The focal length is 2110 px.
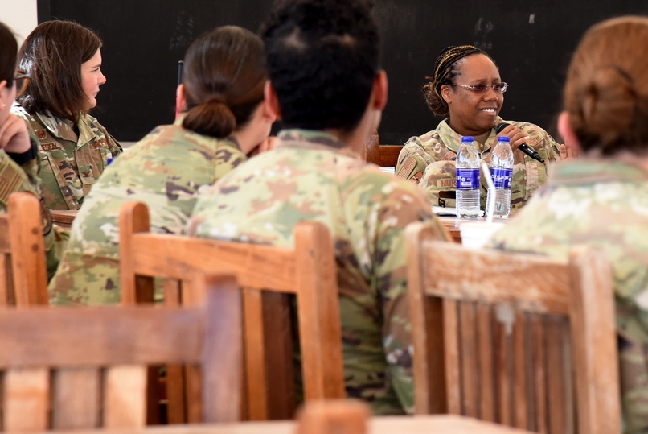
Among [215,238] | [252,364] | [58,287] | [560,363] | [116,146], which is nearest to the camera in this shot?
[560,363]

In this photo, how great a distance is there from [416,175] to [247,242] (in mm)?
5042

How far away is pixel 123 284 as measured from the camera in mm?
3026

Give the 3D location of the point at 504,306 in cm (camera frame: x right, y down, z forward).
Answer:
(19, 10, 226)

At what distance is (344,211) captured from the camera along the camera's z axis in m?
2.97

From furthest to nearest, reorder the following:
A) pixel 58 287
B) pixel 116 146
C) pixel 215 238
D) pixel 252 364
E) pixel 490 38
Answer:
1. pixel 490 38
2. pixel 116 146
3. pixel 58 287
4. pixel 215 238
5. pixel 252 364

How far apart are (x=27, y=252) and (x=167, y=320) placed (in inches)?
63.3

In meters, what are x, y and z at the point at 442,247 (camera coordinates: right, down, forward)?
(0.13, 0.03, 2.37)

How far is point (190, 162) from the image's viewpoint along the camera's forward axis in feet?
13.8

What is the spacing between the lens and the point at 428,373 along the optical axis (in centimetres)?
248

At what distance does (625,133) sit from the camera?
2531mm

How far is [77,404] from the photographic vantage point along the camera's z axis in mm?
1886

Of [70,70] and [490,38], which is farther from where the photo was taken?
[490,38]

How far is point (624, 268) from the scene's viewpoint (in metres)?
2.34

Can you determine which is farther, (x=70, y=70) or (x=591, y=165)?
(x=70, y=70)

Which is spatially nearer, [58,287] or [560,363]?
[560,363]

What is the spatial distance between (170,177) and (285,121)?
840mm

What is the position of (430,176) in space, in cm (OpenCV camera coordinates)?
(37, -14, 741)

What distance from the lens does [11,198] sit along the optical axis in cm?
337

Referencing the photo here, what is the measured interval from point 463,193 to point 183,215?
2488 millimetres

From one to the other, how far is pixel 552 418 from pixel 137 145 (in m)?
2.17

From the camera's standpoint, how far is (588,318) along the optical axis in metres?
2.05

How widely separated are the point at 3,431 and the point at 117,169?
2197mm
